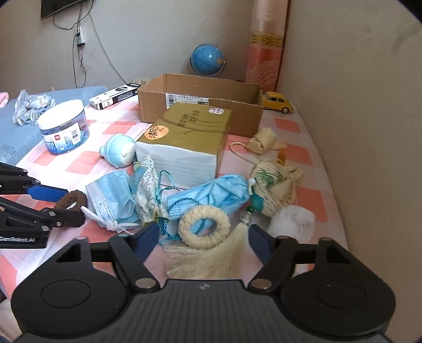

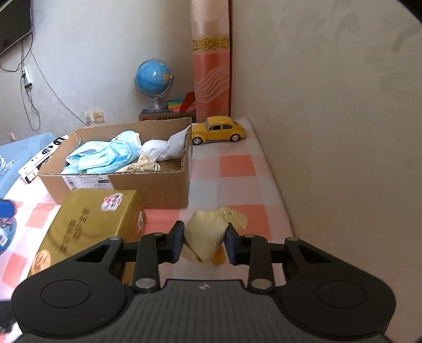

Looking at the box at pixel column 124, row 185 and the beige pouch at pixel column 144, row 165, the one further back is the beige pouch.
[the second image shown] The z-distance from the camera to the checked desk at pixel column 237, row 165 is 31.8 centimeters.
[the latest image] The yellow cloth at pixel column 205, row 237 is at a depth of 13.1 centimeters.
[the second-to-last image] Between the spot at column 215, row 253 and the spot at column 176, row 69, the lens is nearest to the spot at column 215, row 253.
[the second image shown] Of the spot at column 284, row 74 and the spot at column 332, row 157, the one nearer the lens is the spot at column 332, row 157.
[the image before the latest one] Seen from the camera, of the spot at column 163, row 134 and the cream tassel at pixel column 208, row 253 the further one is the spot at column 163, row 134.
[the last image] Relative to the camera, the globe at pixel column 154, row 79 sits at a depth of 89.0 centimeters.
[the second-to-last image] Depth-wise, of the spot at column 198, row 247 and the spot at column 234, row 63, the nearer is the spot at column 198, row 247.
